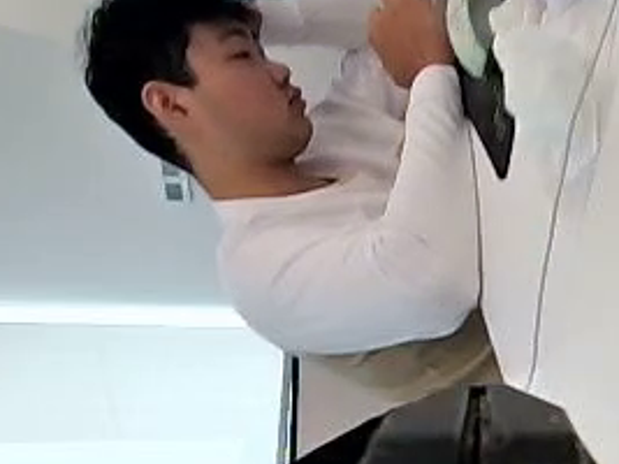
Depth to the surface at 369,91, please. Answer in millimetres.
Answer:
1066 mm
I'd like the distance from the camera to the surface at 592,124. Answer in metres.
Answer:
0.369 m
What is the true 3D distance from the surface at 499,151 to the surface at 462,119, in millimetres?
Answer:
123 mm
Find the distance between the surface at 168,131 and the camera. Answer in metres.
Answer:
0.955 m
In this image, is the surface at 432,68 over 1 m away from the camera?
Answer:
No
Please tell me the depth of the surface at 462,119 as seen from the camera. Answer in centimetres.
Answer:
68.6 cm
